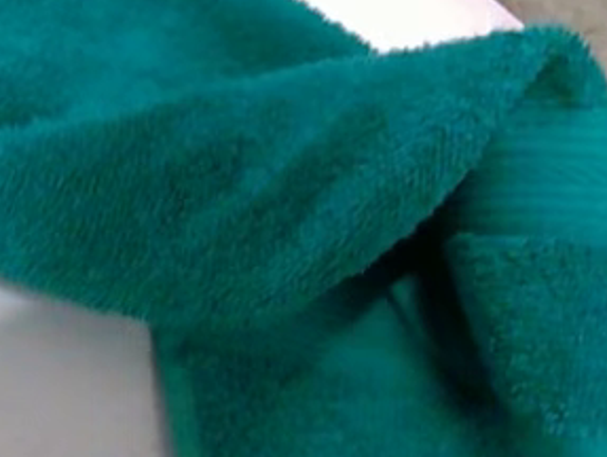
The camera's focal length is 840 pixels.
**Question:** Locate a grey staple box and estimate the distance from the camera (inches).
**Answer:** not visible

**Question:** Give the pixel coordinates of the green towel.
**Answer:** 174,161

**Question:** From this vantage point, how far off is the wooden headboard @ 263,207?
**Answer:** not found

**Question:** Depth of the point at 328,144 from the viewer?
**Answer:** 9.5 inches

